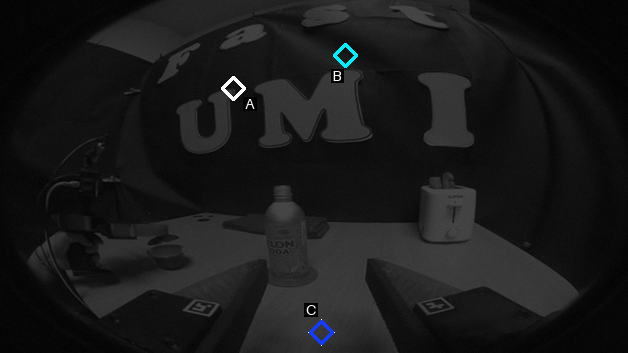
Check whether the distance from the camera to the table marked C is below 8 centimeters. Nope.
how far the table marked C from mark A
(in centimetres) 80.2
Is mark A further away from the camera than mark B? Yep.
